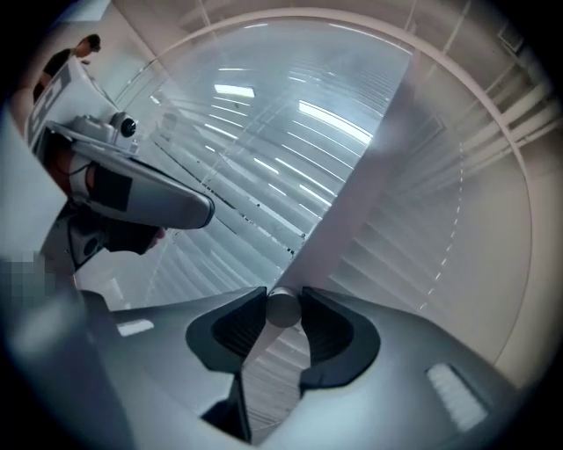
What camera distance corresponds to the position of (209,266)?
6.26 inches

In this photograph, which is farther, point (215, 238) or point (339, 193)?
point (215, 238)

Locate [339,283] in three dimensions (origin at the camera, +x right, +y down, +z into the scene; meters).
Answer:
(0.064, 0.067, 0.134)

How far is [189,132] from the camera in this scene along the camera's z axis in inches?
7.60

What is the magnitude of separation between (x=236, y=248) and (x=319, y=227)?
10.4cm

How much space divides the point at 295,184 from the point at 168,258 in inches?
8.73

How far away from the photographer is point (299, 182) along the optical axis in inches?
6.18

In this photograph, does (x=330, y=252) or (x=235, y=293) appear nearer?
(x=235, y=293)

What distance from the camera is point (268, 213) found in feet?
0.516

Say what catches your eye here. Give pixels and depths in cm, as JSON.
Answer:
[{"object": "round grey tilt wand", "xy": [282, 309], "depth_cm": 9.7}]

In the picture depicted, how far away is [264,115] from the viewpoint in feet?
0.576

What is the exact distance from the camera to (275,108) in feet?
0.573

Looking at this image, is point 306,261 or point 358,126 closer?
point 306,261

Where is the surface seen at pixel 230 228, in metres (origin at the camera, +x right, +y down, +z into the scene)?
(-0.066, 0.007, 0.161)

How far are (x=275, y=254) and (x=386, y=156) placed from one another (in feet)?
0.584

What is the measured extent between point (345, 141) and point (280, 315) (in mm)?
216

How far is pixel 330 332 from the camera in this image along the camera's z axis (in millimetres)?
62

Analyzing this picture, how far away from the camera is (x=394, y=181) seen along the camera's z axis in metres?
0.137
